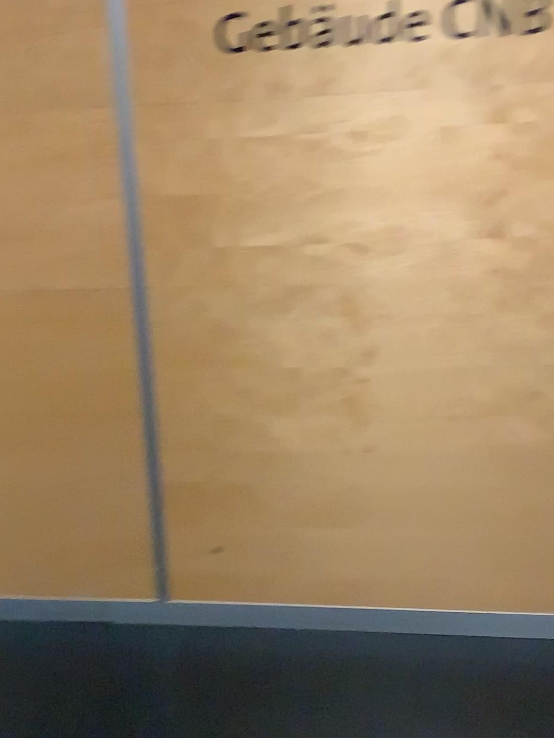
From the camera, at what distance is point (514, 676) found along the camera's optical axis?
8.14ft

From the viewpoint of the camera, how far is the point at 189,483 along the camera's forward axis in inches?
105

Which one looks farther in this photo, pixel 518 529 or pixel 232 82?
pixel 518 529

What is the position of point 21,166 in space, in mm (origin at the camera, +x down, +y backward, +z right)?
(-567, -2477, -717)

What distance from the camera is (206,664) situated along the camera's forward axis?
2.59 meters

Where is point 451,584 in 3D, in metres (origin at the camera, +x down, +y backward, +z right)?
(0.64, -2.68, 0.52)

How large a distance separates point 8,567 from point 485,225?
5.85 feet

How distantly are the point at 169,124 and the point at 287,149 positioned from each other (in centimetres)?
33

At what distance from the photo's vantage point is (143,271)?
2.52 m

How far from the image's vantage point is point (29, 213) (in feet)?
8.23

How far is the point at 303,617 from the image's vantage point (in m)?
2.75

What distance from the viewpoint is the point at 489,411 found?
2.53 meters

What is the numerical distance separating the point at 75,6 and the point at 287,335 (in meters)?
1.05

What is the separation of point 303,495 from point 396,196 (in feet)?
2.97

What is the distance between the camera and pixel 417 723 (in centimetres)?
228

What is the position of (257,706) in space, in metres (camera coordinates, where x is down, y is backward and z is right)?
(0.89, -2.37, -0.05)

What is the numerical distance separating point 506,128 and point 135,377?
4.03 feet

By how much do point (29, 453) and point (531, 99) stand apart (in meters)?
1.74

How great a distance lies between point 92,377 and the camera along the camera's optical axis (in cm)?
262

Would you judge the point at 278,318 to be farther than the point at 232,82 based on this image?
Yes
